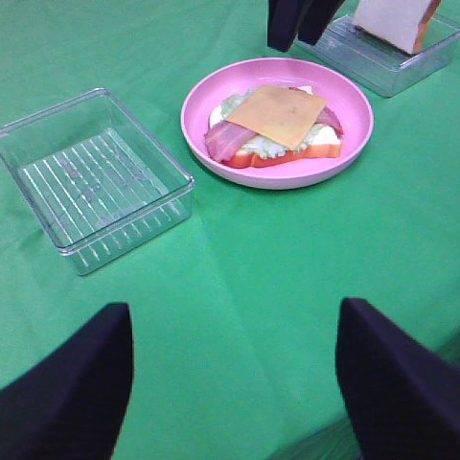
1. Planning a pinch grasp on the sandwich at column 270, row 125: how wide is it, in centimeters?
14.5 cm
